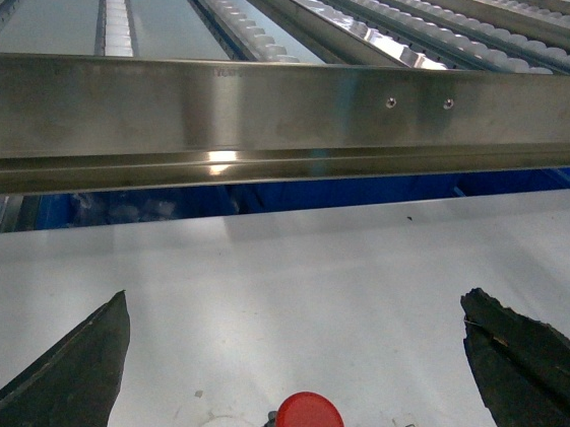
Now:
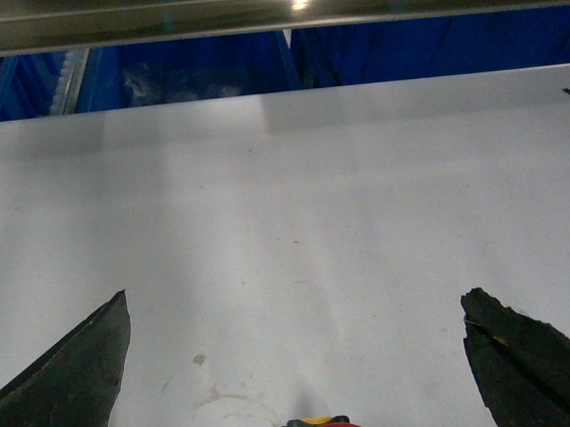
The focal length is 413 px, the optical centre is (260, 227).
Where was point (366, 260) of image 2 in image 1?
[302, 324]
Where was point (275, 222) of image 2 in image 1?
[241, 301]
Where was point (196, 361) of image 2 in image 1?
[197, 395]
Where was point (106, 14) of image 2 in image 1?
[142, 170]
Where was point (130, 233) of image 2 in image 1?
[140, 311]
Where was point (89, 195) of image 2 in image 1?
[106, 284]
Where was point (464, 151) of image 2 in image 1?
[356, 254]
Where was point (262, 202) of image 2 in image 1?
[231, 288]
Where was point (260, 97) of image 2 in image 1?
[223, 218]
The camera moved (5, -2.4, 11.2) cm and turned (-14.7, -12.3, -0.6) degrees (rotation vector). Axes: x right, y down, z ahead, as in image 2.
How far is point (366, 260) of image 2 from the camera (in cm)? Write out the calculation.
Same point in image 1: (302, 324)
Lens distortion: small
With the camera's turn undone = (302, 324) rotated by (14.7, 12.3, 0.6) degrees = (393, 219)
Shift in y = 219 - 260 = -41 px
Pixels from centre = 219 - 227 = -8 px
Depth = (focal length * move down - pixels from centre * move ahead) / shift = (413 * (-2.4) - (-8) * 11.2) / (-41) = (-991.2 - (-89.6)) / (-41) = -901.6 / (-41) = 22.0 cm
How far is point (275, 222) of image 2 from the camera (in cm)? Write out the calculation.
Same point in image 1: (241, 301)
Lens distortion: small
With the camera's turn undone = (241, 301) rotated by (14.7, 12.3, 0.6) degrees = (330, 194)
Shift in x = 330 - 275 = 55 px
Pixels from centre = 330 - 260 = 70 px
Depth = (focal length * move right - pixels from centre * move ahead) / shift = (413 * 5 - 70 * 11.2) / 55 = (2065 - 784) / 55 = 1281 / 55 = 23.3 cm
